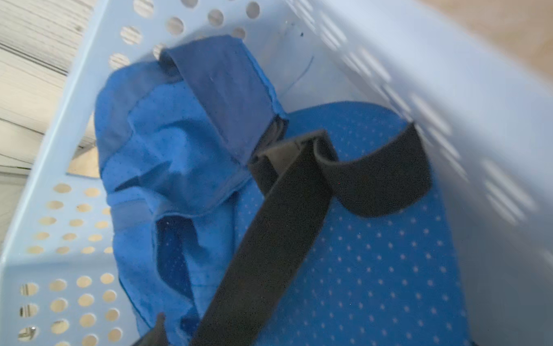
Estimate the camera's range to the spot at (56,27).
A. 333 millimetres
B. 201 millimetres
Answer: B. 201 millimetres
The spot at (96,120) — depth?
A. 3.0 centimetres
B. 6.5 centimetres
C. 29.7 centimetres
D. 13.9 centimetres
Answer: D. 13.9 centimetres
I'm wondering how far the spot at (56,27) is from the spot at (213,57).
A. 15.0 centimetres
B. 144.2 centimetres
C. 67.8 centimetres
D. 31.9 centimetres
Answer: A. 15.0 centimetres
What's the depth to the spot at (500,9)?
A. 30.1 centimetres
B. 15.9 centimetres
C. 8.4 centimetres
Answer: C. 8.4 centimetres
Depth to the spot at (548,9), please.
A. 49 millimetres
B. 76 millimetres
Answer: B. 76 millimetres
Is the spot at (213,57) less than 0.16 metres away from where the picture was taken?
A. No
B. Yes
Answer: B. Yes
